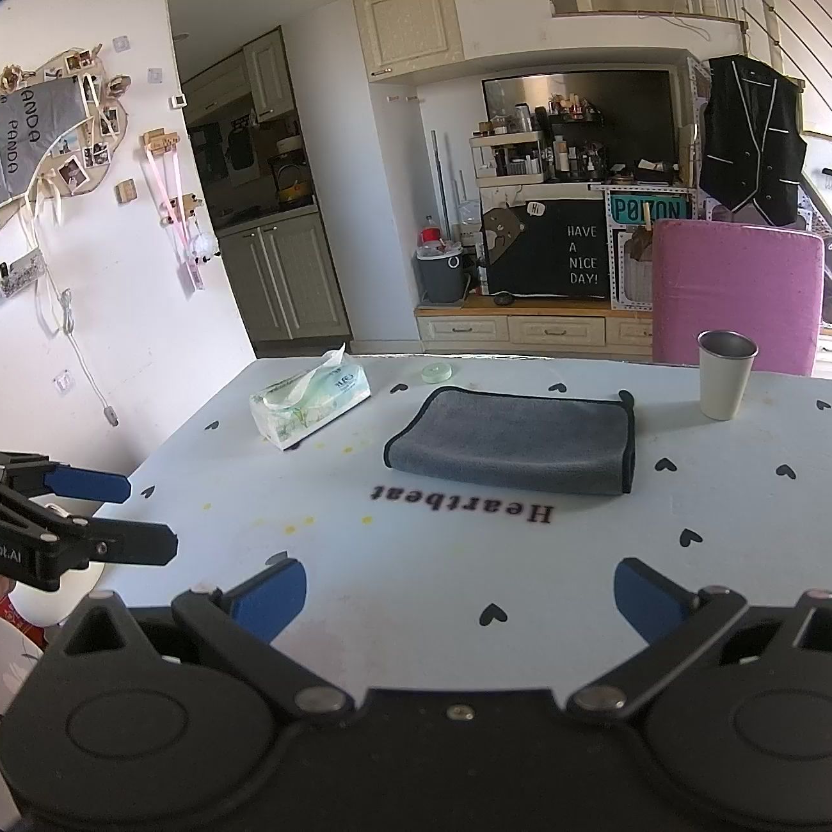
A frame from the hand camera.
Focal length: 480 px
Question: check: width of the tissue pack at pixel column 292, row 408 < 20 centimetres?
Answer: Yes.

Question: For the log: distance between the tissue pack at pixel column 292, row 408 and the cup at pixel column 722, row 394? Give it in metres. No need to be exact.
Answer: 0.60

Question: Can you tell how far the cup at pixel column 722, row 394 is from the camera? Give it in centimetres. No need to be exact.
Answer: 56

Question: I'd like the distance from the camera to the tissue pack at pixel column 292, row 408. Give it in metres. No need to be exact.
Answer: 0.67

